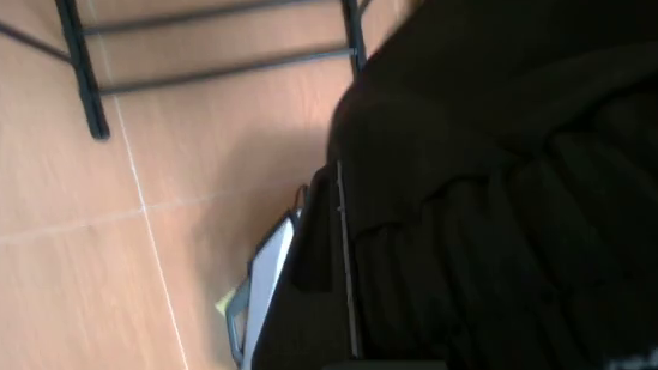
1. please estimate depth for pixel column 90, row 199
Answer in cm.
Pixel column 90, row 199 sits about 105.9 cm away.
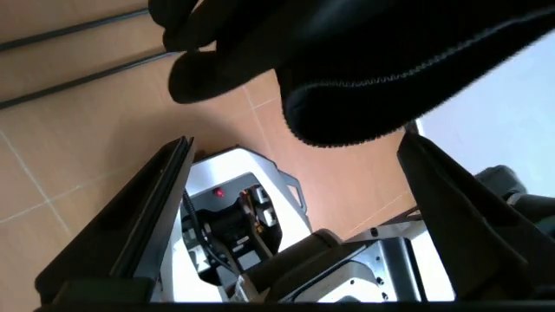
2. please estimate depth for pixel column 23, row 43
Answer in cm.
Pixel column 23, row 43 sits about 89.6 cm away.
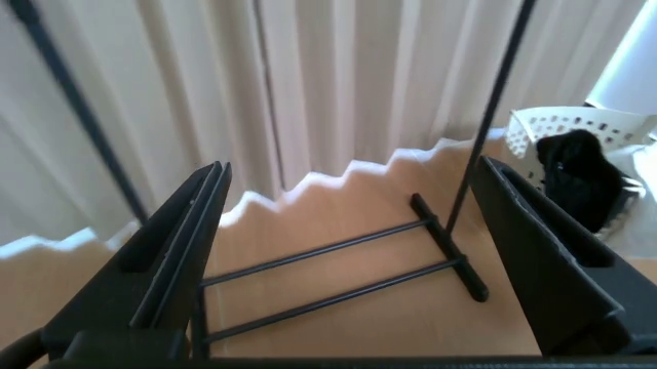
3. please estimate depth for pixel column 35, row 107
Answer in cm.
Pixel column 35, row 107 sits about 78.9 cm away.
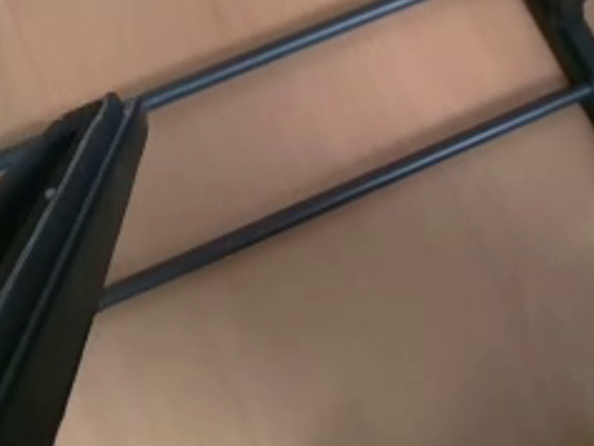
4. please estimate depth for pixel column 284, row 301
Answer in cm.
Pixel column 284, row 301 sits about 78.0 cm away.
